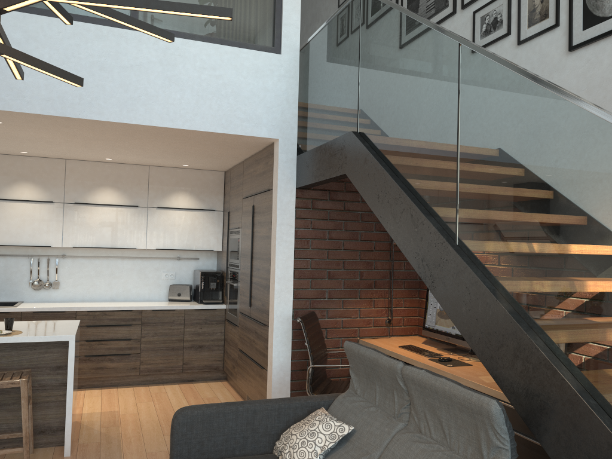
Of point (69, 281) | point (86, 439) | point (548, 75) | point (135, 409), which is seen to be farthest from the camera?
point (69, 281)

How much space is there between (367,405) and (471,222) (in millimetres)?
1133

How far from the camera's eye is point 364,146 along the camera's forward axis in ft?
10.6

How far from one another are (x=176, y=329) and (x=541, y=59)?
4.35 metres

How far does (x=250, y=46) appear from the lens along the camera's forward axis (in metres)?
4.30

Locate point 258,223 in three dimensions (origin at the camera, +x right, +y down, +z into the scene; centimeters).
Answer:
(-43, -6, 483)

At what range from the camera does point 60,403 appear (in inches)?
154

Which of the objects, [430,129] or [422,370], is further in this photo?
[430,129]

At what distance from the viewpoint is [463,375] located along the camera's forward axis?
10.7 feet

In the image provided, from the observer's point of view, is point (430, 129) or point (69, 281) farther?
point (69, 281)

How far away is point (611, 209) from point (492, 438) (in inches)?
35.6

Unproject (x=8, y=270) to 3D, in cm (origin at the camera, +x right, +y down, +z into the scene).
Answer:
(-322, 44, 574)

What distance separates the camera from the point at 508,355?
2027mm

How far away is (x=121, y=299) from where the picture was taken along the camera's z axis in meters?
6.14

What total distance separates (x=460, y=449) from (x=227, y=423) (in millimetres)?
1270

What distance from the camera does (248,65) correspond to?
4269mm

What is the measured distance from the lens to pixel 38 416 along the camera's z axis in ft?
12.7

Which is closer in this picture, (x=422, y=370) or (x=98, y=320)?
(x=422, y=370)

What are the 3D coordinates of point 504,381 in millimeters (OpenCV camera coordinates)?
(764, 584, 2043)

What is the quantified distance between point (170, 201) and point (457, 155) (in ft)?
14.0

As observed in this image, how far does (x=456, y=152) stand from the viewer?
245 cm

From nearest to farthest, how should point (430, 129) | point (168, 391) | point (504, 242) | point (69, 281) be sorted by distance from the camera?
point (504, 242), point (430, 129), point (168, 391), point (69, 281)

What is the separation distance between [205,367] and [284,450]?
133 inches
